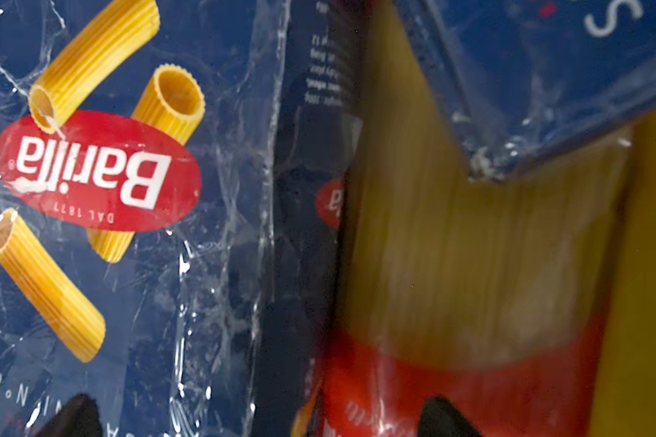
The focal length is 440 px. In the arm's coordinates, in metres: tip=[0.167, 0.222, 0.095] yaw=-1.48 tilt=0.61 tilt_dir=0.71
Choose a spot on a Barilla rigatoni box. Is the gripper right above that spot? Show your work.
Barilla rigatoni box: at (107, 110)
Going straight down, the gripper lands at: (315, 351)
Offset right in the picture ≈ -0.060 m
Offset up in the picture ≈ 0.066 m
Picture right, in the arm's axes = (cos(yaw), sin(yaw)) = (cos(-1.48), sin(-1.48)) = (0.091, -0.996)
Picture up, in the arm's axes = (-sin(yaw), cos(yaw)) = (0.996, 0.091)
Move = offset right * picture right + offset up * picture up = -0.060 * (0.091, -0.996) + 0.066 * (0.996, 0.091) = (0.060, 0.066) m
New position = tip + move = (0.167, 0.222) + (0.060, 0.066) = (0.227, 0.288) m
Distance to move = sqrt(0.060^2 + 0.066^2) = 0.089 m
Lined up (within 0.02 m)? 0.089 >= 0.02, so no
